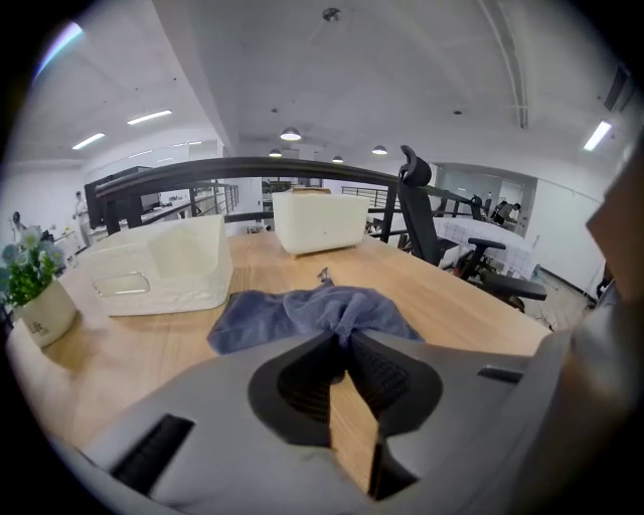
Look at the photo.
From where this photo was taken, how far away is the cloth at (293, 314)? 15.4 centimeters
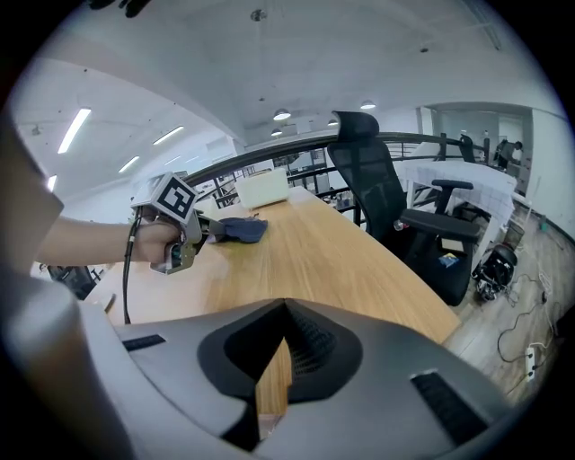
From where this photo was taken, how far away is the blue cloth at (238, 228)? 35.2 centimeters
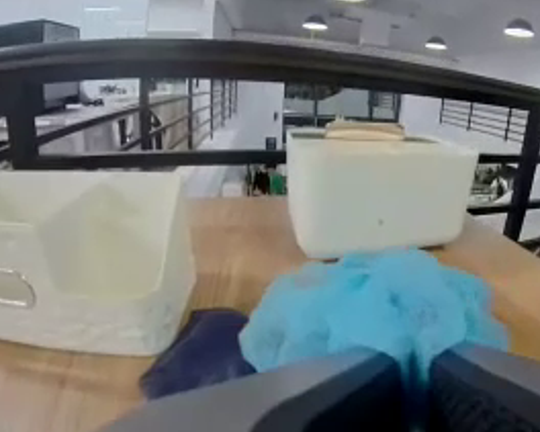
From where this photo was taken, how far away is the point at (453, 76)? 59.1 centimeters
